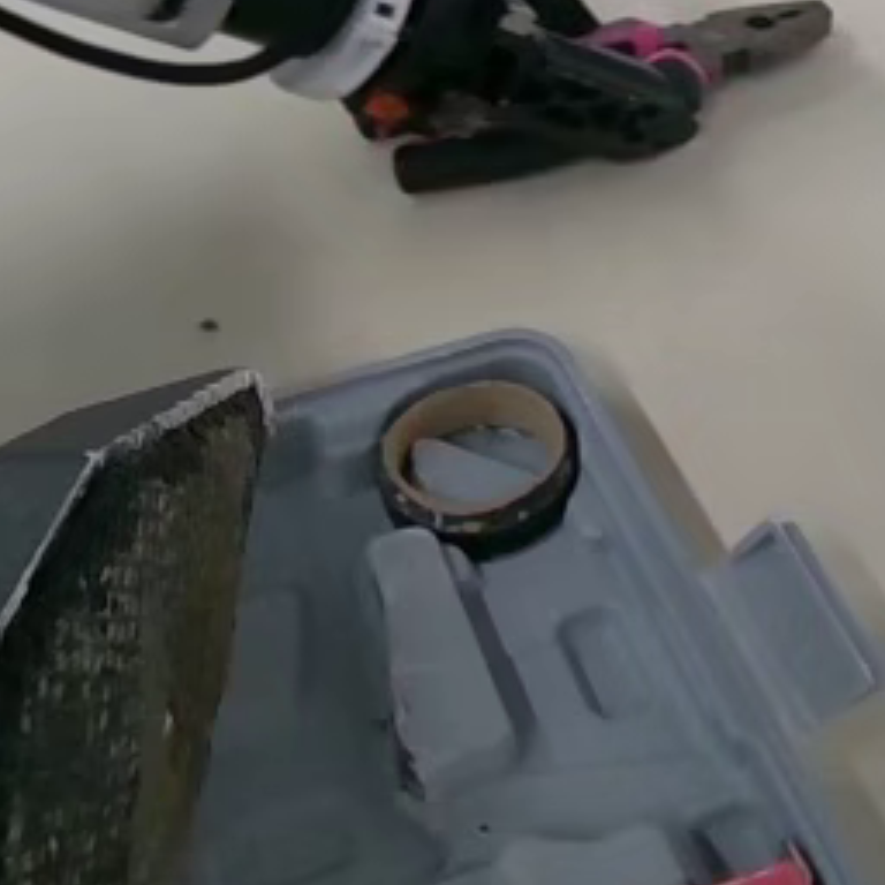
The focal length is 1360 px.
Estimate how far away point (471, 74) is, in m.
0.380
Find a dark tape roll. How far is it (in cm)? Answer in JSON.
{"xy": [482, 530], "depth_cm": 27.9}
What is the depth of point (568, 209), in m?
0.384
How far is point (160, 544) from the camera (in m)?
0.079
